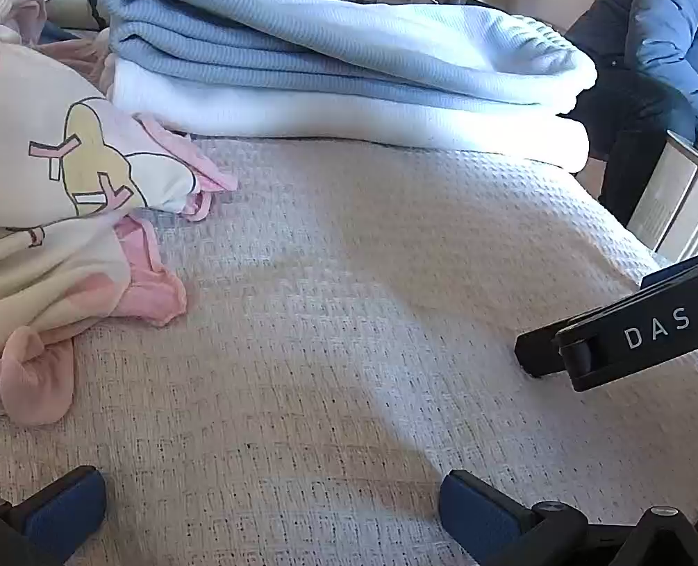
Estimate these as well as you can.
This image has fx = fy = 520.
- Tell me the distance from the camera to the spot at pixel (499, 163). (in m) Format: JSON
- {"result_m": 0.329}
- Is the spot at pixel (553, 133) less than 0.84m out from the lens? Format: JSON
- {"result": true}
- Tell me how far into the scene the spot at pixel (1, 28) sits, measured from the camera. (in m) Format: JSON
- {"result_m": 0.165}
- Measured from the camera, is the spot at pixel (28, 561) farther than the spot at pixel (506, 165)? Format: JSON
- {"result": false}
